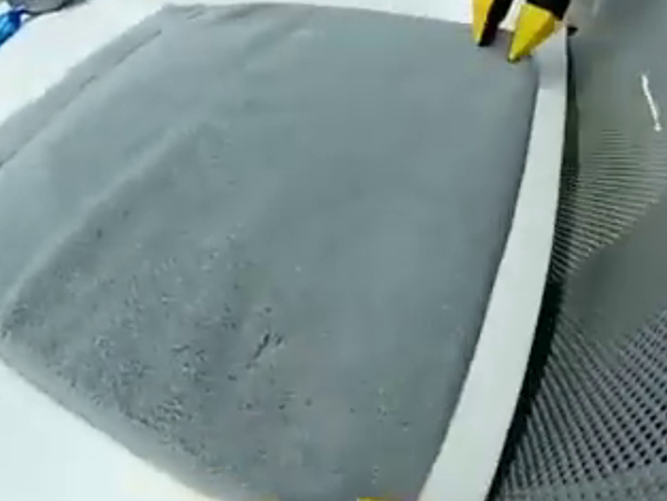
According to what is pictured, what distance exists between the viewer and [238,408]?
0.460 ft

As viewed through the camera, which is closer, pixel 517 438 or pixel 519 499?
pixel 519 499

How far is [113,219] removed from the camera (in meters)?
0.198

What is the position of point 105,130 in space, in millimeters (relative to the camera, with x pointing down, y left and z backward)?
(-79, 143, -252)

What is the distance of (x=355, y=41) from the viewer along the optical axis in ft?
1.020

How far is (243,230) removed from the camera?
189 mm

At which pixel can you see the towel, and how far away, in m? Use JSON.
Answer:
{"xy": [245, 230], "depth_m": 0.189}

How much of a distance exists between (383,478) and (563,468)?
5.6 cm

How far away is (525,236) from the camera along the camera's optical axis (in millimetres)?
185

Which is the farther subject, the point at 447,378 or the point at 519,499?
the point at 447,378

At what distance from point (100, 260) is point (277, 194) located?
0.086 metres

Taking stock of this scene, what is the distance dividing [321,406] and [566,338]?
0.095m

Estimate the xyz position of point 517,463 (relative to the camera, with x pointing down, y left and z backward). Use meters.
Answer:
(0.069, -0.061, -0.128)

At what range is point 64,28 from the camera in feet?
1.464

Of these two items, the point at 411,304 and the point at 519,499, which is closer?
the point at 519,499

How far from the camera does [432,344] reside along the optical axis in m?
0.154

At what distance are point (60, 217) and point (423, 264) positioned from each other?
0.181 m

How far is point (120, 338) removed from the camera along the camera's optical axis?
157 mm
